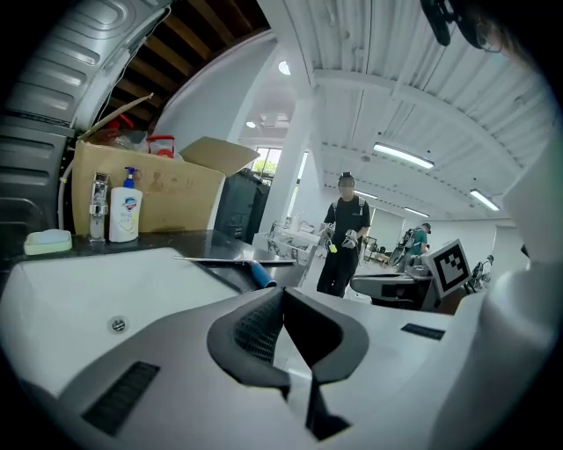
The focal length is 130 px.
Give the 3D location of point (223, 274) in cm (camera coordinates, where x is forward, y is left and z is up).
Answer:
(30.6, 14.4, -12.9)

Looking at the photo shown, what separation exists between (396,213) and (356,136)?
325.4cm

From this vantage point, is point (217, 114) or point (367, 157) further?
point (367, 157)

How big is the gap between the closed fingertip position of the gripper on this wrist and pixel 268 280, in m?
0.197

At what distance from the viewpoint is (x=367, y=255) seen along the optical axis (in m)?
4.426

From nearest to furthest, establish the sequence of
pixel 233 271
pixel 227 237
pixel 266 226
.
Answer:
pixel 233 271
pixel 227 237
pixel 266 226

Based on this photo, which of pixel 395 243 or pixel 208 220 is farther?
pixel 395 243

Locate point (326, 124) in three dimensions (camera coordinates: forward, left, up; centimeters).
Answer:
(224.2, -92.0, 200.7)

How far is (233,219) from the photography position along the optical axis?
1268mm

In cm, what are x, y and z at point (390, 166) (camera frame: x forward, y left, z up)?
(264.4, -274.1, 143.8)

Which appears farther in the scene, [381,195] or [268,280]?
[381,195]

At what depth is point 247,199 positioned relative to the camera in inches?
55.60

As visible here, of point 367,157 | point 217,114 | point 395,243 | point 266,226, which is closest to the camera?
point 217,114

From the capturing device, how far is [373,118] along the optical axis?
1.619m

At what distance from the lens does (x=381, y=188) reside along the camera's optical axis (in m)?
3.963

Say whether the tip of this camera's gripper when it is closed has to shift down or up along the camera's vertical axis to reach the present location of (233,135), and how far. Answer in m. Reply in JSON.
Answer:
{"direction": "up", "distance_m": 0.681}

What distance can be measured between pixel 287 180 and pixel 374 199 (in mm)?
4069

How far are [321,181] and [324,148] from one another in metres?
1.460

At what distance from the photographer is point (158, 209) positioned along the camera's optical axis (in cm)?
36.5

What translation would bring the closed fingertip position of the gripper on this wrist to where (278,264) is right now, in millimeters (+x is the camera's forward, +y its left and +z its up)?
(343, 18, -92)

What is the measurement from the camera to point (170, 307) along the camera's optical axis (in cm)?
15.6

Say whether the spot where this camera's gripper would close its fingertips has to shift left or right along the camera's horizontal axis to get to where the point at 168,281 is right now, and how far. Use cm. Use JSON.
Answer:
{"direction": "left", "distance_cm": 23.7}

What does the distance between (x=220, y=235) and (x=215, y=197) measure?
183 mm

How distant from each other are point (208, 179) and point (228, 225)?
2.508ft

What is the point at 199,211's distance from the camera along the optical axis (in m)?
0.538

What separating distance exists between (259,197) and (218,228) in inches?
31.50

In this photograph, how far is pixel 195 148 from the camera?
74.4 cm
